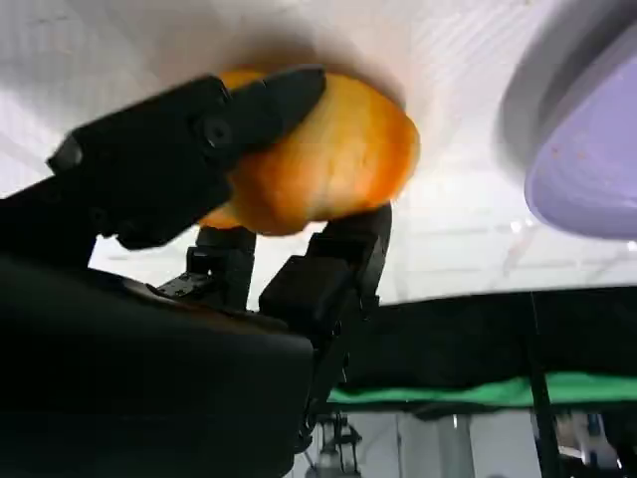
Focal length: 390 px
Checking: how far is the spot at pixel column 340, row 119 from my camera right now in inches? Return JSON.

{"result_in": 4.5}

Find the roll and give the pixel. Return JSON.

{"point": [333, 160]}

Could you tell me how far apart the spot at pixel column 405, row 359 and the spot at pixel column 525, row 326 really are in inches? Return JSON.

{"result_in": 8.6}

